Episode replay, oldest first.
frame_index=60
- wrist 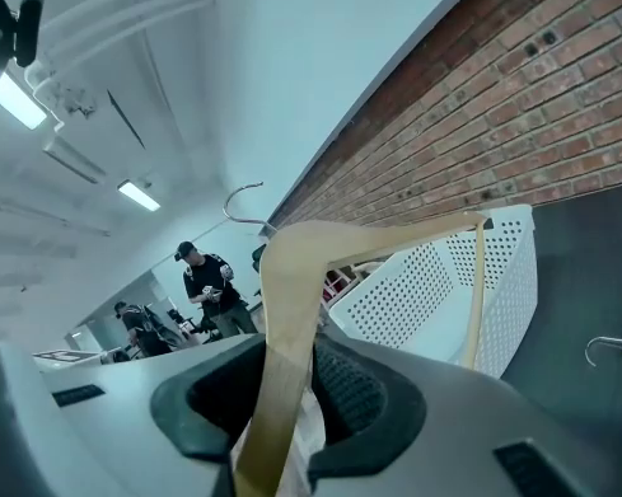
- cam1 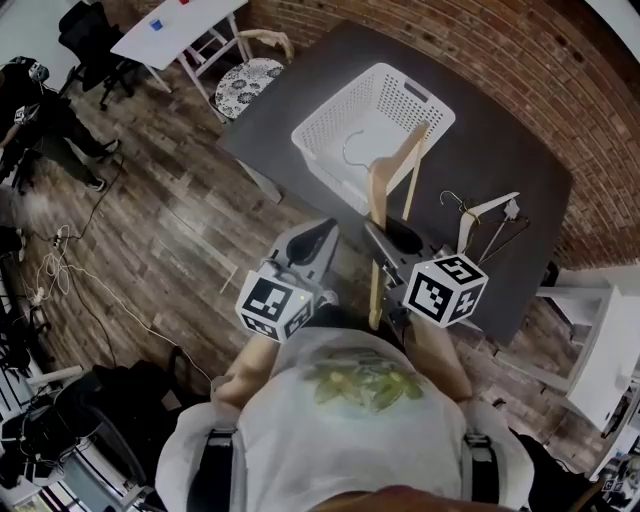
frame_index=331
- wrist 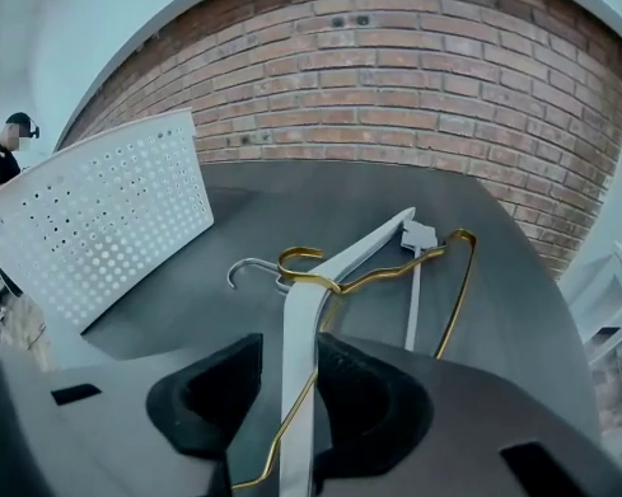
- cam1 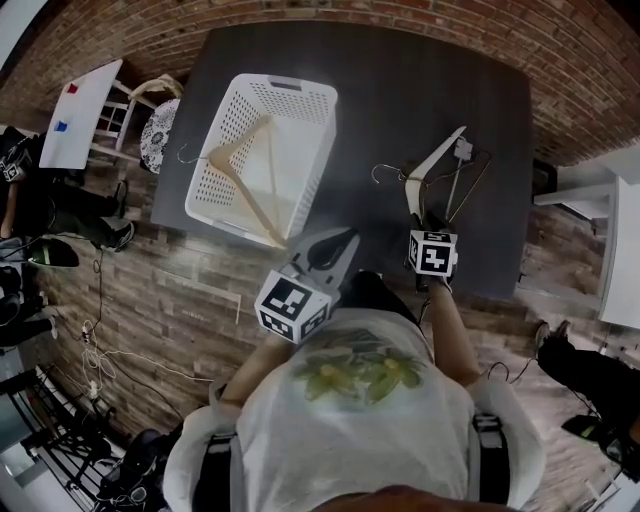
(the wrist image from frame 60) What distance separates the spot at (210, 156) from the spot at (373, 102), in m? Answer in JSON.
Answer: {"answer_m": 3.35}
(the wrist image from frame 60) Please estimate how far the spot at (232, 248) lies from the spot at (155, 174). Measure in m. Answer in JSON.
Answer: {"answer_m": 2.09}
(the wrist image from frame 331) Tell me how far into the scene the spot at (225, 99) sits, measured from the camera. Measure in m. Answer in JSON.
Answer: {"answer_m": 0.58}
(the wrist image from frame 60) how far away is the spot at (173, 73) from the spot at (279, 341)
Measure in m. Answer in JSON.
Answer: {"answer_m": 2.48}
